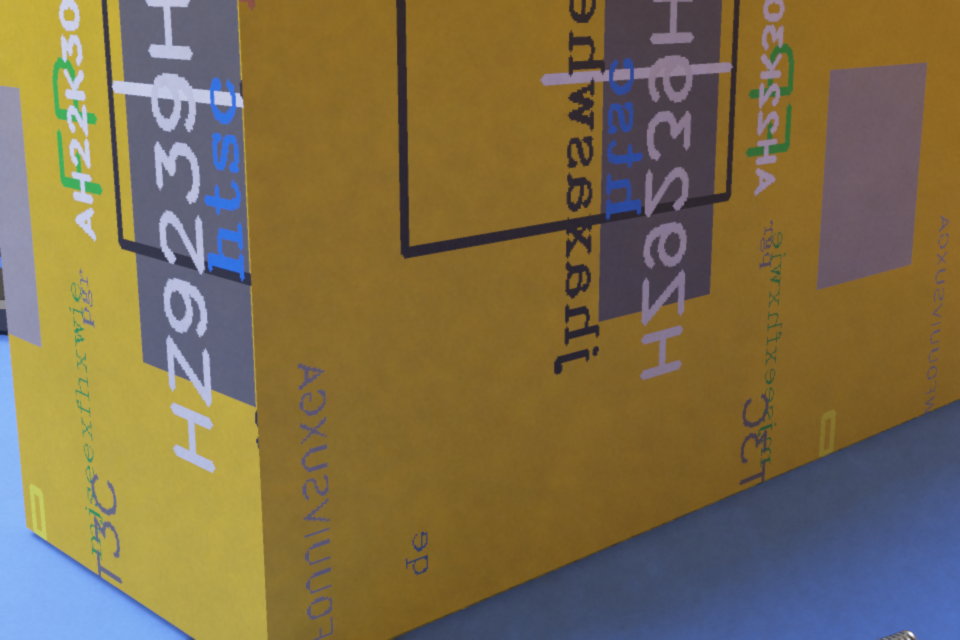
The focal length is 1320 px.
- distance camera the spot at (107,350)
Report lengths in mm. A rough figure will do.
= 160
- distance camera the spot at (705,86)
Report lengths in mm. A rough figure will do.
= 178
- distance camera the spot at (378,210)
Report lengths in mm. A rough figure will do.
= 143
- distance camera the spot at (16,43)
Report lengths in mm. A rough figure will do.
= 164
